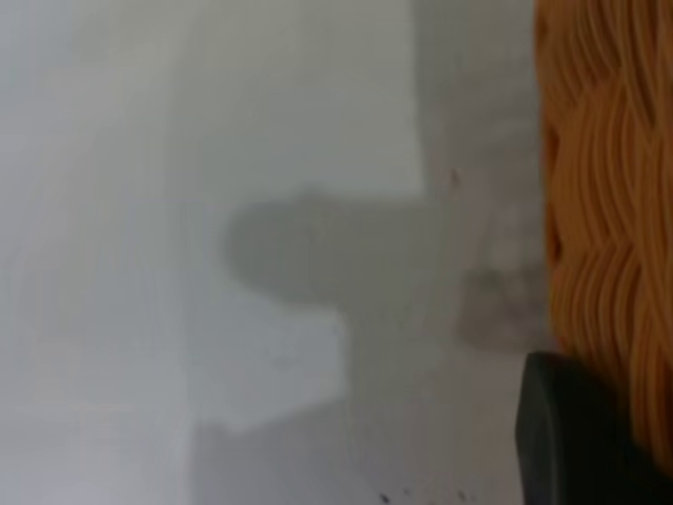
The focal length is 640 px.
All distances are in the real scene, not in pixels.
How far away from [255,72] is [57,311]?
0.09 metres

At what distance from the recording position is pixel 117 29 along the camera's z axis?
0.20 m

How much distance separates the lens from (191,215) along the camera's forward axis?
194 mm

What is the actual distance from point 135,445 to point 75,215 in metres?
0.07

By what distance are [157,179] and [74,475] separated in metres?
0.09

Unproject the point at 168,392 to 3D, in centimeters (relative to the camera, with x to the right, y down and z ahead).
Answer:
(-5.2, 4.0, 19.2)

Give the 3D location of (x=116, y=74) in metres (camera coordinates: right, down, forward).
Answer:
(-0.069, -0.056, 0.197)

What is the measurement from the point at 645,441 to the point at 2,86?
197 mm

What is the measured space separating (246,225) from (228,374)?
0.04 metres

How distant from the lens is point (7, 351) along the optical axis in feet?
0.64

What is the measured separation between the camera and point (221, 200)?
0.19 metres

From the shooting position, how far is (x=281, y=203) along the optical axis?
19.2 cm

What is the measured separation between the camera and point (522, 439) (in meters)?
0.13

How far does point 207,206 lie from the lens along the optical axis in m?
0.19

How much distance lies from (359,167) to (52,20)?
0.10 meters

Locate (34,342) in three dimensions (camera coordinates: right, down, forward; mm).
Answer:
(-93, 25, 195)

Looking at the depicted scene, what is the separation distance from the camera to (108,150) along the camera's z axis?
19.6 cm

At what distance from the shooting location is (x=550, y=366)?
0.410 feet
